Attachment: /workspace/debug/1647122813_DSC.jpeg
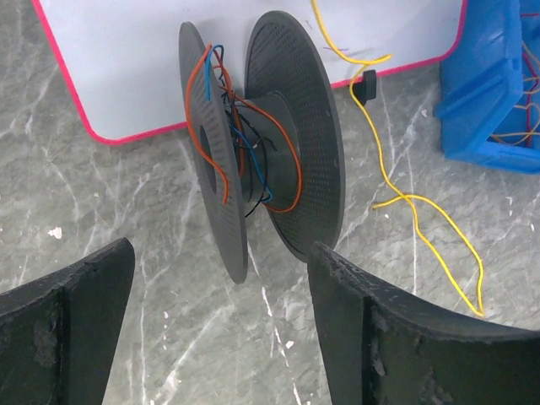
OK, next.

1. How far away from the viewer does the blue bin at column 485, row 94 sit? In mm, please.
around 385mm
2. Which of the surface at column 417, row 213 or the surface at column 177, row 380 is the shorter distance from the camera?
the surface at column 177, row 380
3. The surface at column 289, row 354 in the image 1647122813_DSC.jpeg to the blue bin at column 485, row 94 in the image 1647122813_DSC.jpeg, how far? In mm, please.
around 328mm
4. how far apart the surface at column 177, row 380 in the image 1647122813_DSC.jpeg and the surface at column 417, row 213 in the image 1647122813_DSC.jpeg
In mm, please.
around 316mm
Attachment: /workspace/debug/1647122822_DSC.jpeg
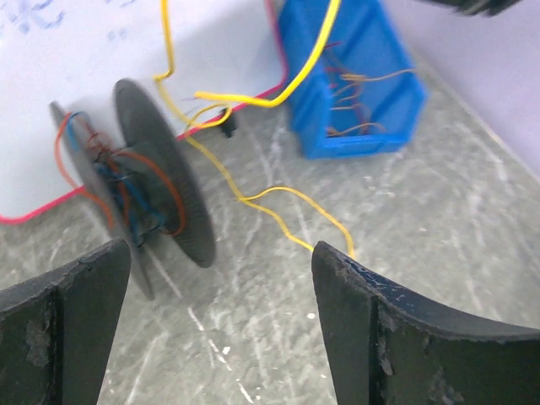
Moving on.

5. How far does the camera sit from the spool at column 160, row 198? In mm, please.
around 322mm
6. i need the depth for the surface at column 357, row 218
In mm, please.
around 528mm
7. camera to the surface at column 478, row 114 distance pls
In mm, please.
around 737mm
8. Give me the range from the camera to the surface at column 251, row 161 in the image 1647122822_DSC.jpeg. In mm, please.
around 513mm
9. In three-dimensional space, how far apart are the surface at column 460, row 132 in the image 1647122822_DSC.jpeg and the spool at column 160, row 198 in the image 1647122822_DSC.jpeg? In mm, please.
around 556mm
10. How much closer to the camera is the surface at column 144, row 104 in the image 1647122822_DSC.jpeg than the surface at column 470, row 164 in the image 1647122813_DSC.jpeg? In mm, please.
171mm
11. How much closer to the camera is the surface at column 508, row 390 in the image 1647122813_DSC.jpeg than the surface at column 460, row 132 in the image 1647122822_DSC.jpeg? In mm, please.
612mm
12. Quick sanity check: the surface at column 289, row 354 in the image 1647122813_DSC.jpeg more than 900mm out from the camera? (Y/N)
N
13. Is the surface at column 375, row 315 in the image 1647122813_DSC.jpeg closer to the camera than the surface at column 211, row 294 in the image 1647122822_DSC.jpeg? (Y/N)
Y
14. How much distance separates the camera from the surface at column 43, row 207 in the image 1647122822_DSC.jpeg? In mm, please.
around 386mm
